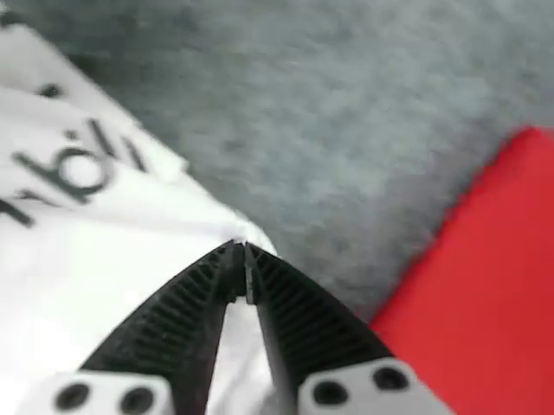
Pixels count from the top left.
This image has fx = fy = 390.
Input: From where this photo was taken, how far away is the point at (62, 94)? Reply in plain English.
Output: The point at (62, 94) is at a depth of 10.9 centimeters.
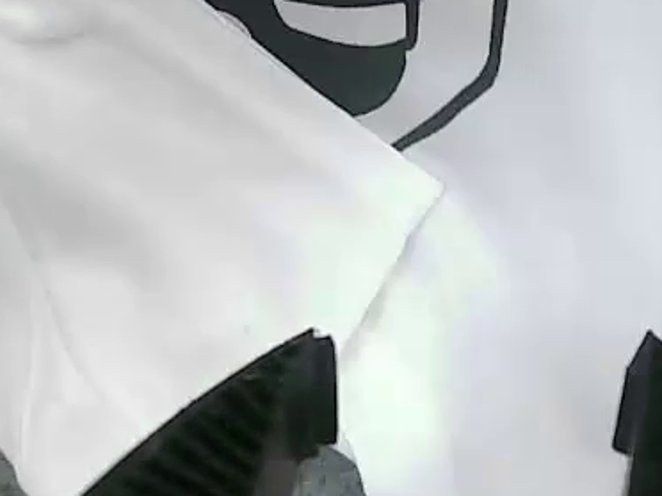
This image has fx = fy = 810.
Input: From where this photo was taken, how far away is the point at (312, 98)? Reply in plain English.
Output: The point at (312, 98) is at a depth of 20.4 centimeters.
